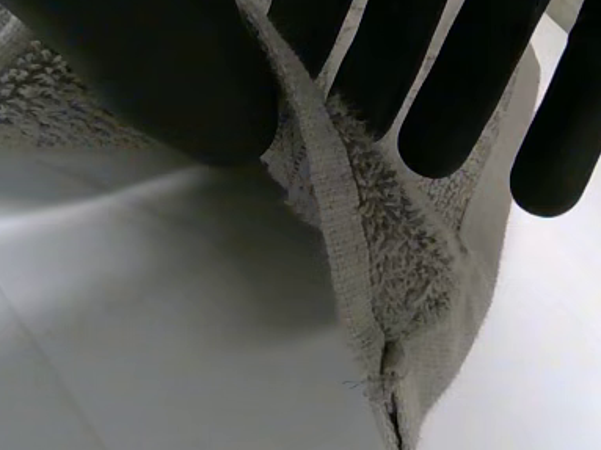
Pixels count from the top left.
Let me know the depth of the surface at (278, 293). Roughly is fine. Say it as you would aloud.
one hundred sixty-nine millimetres
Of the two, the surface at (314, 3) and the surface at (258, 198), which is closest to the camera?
the surface at (314, 3)
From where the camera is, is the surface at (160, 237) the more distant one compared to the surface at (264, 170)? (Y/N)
N
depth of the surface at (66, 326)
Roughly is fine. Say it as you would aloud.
one hundred thirty-six millimetres
